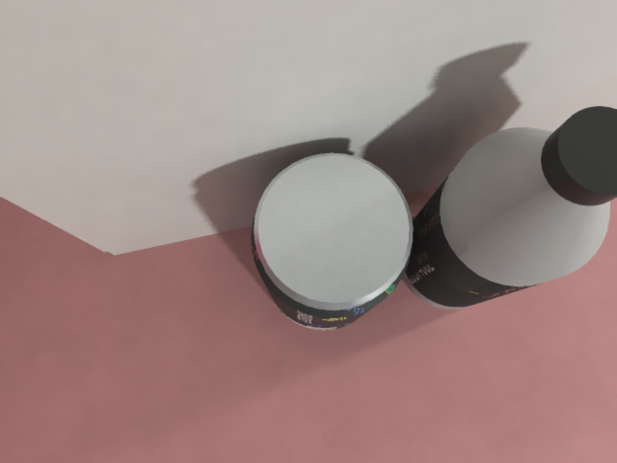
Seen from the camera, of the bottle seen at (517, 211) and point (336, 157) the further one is point (336, 157).
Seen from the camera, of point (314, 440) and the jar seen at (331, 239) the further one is point (314, 440).
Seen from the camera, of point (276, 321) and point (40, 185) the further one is point (276, 321).
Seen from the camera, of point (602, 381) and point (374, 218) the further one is point (602, 381).
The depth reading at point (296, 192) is 0.24 meters.
